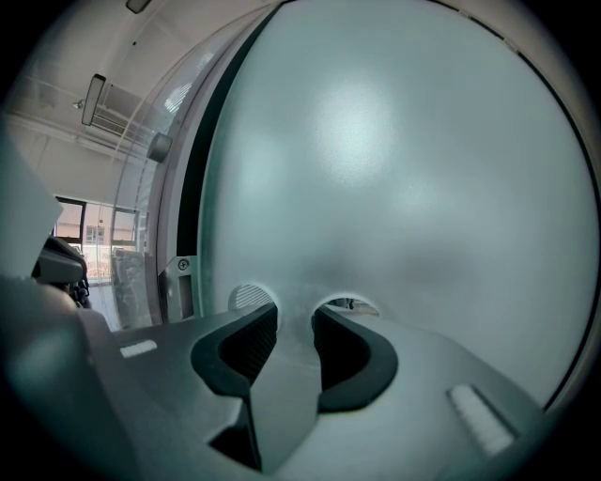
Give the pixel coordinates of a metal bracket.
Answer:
(182, 267)

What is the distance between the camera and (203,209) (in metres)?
0.124

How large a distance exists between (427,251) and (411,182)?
6.5cm

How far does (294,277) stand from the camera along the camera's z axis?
117 mm

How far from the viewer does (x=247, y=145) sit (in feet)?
0.397

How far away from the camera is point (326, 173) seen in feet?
0.372

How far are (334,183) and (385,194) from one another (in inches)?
1.78

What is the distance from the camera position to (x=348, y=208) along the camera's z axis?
0.112 m

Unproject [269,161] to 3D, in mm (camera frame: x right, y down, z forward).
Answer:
(-28, -68, 119)

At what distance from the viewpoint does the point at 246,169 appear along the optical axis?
0.397ft

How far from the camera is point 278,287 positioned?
118 mm

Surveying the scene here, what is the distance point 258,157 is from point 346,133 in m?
0.085

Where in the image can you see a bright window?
(99,236)

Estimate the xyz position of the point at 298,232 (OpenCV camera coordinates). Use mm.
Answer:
(-1, -3, 117)

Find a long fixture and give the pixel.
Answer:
[93,100]

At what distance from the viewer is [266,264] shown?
0.392 ft

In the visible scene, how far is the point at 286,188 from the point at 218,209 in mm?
69
